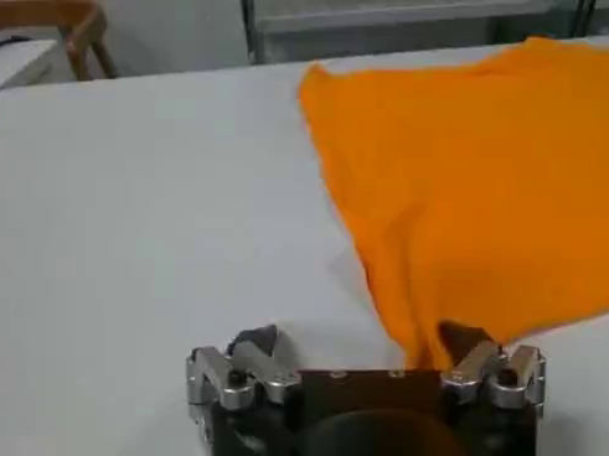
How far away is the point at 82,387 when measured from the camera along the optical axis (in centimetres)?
22.2

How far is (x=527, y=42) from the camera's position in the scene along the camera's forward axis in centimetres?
62.6

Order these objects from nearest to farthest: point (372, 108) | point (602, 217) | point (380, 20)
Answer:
point (602, 217)
point (372, 108)
point (380, 20)

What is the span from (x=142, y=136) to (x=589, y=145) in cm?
45.7

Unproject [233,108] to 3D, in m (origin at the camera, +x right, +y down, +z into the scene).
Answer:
(-0.084, -0.144, 0.501)

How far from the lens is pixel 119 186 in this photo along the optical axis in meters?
0.378

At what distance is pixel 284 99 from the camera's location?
0.512m

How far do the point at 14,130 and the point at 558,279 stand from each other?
56.9 centimetres

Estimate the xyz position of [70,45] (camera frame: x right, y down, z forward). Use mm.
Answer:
(-626, -491, 1147)

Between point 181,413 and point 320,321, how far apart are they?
0.087 meters

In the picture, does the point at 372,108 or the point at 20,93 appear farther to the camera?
the point at 20,93

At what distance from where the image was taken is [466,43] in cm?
156.3

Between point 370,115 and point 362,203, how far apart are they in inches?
6.83

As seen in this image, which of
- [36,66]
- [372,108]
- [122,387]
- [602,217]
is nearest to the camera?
[122,387]

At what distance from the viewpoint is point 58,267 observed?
0.983 feet

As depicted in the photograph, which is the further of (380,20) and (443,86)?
(380,20)

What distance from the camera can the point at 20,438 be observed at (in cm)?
20.3

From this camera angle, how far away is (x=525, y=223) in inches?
11.41

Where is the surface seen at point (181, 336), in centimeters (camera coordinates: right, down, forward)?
(-7.0, 6.3, 24.2)

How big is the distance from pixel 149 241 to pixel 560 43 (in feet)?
2.201

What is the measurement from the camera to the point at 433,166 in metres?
0.361

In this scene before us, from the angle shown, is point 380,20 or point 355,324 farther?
point 380,20

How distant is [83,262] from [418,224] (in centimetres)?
24.2
